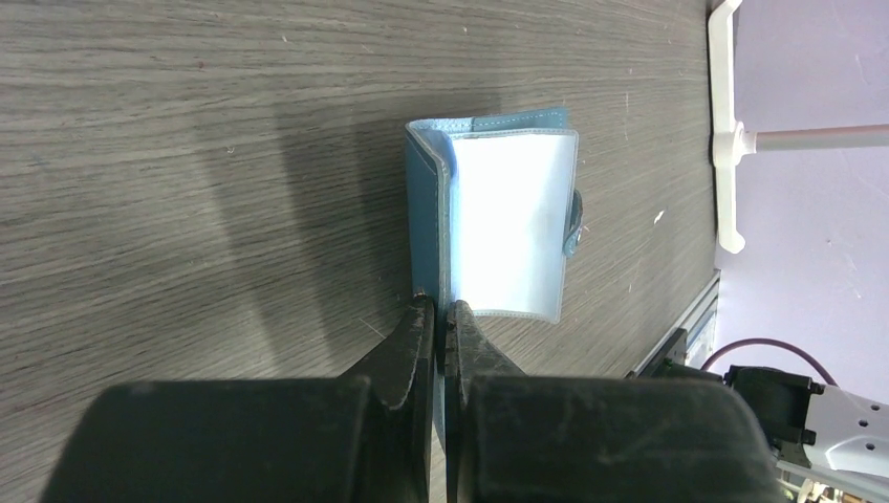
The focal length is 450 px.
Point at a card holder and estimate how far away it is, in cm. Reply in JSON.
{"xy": [495, 204], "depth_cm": 21.1}
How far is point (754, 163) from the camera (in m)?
0.657
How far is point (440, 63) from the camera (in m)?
0.206
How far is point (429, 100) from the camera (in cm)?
20.4
